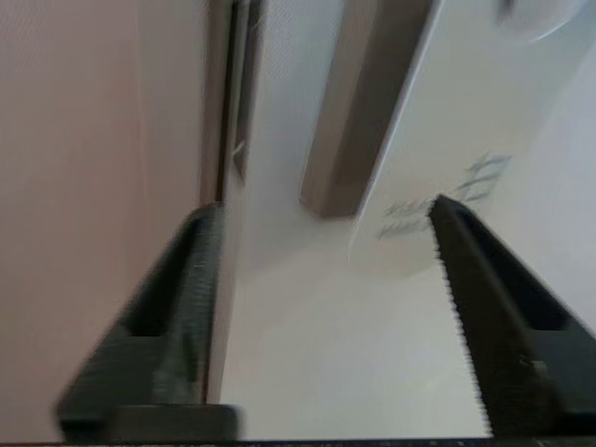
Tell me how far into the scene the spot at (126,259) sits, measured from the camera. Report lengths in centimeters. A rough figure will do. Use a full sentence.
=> Relative to the camera, the spot at (126,259) sits at a depth of 27 cm.
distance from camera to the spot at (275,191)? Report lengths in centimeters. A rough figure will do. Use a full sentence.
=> Along the camera's viewing axis, the spot at (275,191) is 24 cm out.
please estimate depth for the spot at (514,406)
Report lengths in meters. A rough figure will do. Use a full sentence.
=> From where the picture was taken, the spot at (514,406) is about 0.08 m away.
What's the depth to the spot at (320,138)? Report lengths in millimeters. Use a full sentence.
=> The spot at (320,138) appears at a camera distance of 219 mm.
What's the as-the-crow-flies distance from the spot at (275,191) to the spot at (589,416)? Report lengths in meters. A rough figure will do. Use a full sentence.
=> The distance of the spot at (275,191) from the spot at (589,416) is about 0.19 m.
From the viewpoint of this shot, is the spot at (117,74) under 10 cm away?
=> No
